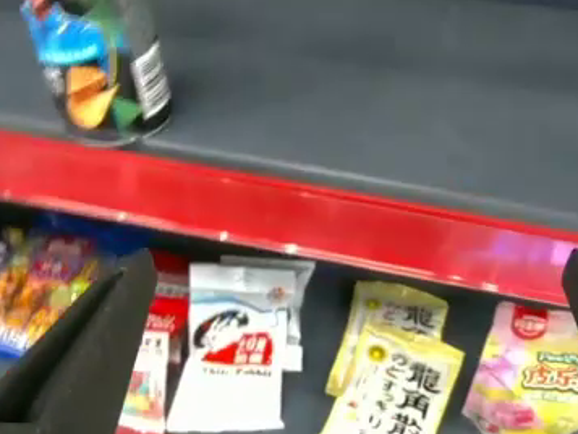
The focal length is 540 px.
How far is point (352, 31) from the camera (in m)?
0.419
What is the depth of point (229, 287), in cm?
70.3
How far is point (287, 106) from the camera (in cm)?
33.7
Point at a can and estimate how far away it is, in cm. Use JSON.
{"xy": [93, 29], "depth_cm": 24.7}
